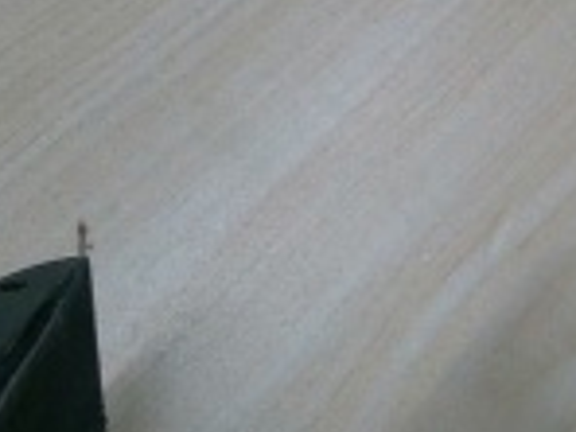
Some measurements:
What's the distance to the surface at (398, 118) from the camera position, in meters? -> The camera sees the surface at (398, 118) at a depth of 0.134 m.
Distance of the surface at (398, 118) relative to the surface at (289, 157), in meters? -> A straight line from the surface at (289, 157) to the surface at (398, 118) would be 0.019 m long.
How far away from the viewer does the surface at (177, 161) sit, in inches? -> Looking through the camera, the surface at (177, 161) is about 5.1 in away.
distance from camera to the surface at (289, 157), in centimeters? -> Relative to the camera, the surface at (289, 157) sits at a depth of 13.0 cm.
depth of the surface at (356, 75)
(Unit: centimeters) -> Looking through the camera, the surface at (356, 75) is about 13.7 cm away.
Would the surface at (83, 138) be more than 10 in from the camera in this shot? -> no
